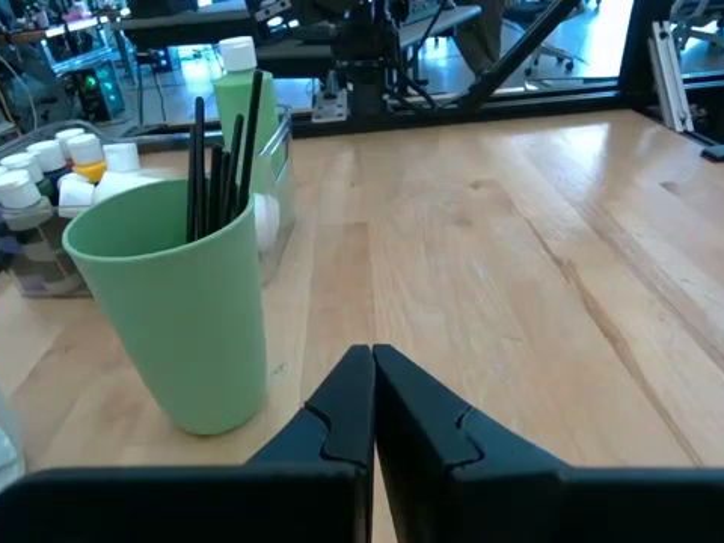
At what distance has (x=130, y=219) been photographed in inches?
9.85

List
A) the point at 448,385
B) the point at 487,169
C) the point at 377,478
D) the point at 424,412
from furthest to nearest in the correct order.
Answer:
the point at 487,169, the point at 448,385, the point at 377,478, the point at 424,412

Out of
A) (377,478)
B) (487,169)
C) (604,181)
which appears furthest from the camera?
(487,169)

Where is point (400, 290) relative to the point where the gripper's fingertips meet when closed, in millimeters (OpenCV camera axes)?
(27, -6, 263)

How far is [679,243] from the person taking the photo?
1.316 feet

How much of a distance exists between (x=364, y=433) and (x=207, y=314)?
0.168 m

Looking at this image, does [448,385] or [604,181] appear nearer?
[448,385]

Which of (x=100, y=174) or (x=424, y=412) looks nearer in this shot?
(x=424, y=412)

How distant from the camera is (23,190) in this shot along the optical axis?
1.119 feet

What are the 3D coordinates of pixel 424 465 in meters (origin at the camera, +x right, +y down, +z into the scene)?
(0.009, 0.027, 0.068)

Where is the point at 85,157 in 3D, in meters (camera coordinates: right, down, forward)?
(-0.249, -0.103, 0.419)

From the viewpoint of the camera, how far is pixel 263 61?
3.547 feet

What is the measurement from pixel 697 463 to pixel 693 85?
65.5cm

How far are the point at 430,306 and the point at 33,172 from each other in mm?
340

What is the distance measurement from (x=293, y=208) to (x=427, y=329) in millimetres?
202

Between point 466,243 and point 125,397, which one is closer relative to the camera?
point 125,397

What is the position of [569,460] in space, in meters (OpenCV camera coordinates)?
(0.099, 0.091, 0.241)

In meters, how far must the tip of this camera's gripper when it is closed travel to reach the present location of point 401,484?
0.033

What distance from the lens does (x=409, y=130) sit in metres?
0.708

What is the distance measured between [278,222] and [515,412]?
0.243 metres

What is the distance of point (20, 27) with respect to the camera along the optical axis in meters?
3.974

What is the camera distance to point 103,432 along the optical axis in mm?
271

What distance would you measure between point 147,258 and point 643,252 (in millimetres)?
366

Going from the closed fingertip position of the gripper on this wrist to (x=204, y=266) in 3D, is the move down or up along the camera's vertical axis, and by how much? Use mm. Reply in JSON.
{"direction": "up", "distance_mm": 22}

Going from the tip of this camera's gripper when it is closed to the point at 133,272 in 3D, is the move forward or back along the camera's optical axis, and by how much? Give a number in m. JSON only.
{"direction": "forward", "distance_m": 0.083}

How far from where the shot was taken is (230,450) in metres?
0.257

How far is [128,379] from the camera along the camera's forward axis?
1.007 ft
